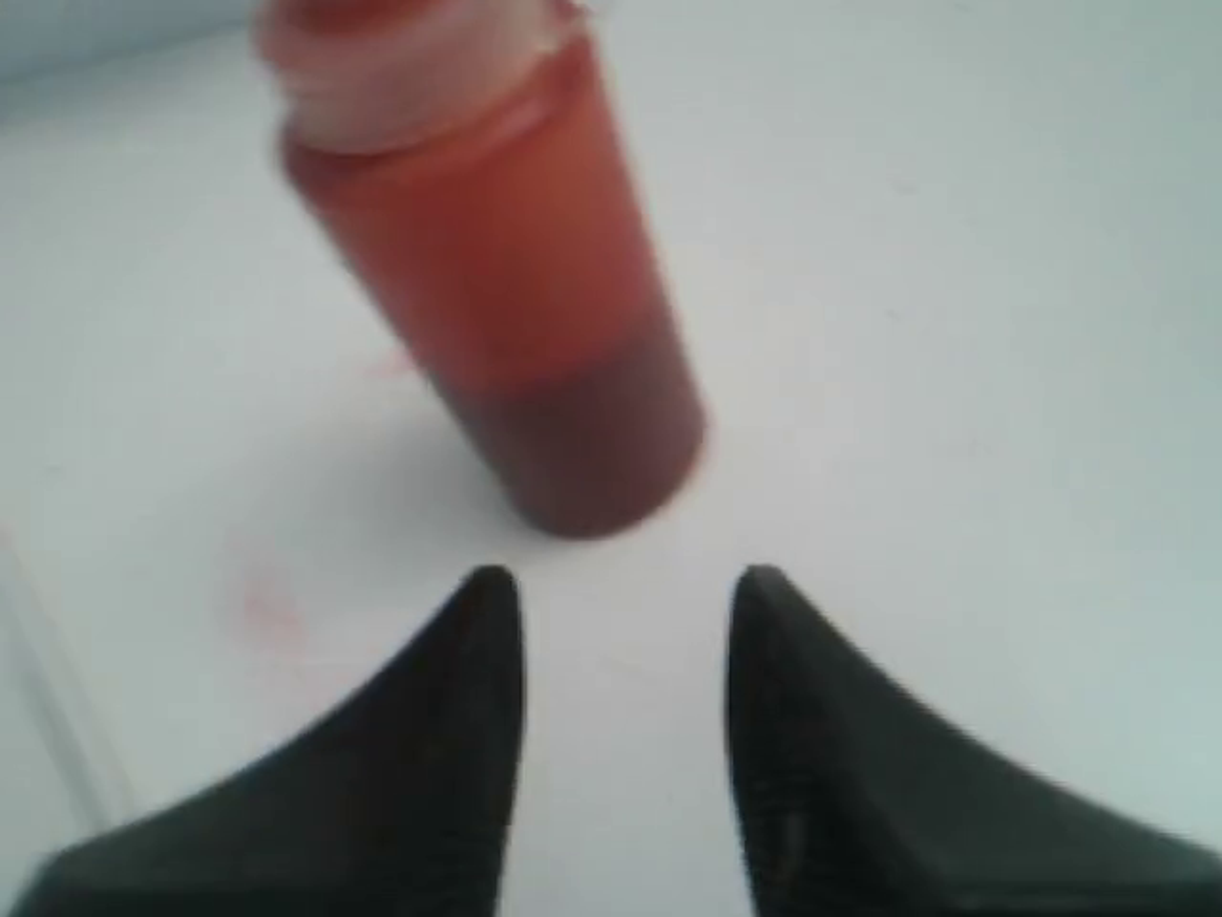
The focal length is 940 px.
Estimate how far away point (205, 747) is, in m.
0.293
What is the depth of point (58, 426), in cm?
40.6
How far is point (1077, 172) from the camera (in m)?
0.329
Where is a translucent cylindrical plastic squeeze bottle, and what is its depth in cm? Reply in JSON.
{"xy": [455, 153], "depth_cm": 18.2}
